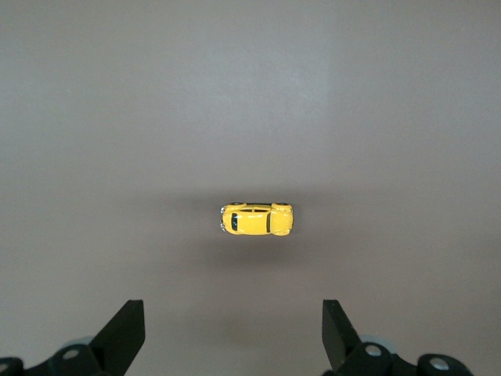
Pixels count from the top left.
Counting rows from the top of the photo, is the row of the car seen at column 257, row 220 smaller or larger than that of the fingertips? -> Smaller
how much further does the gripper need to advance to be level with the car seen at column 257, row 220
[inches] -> 11 inches
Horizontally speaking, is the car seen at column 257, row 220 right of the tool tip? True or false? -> True
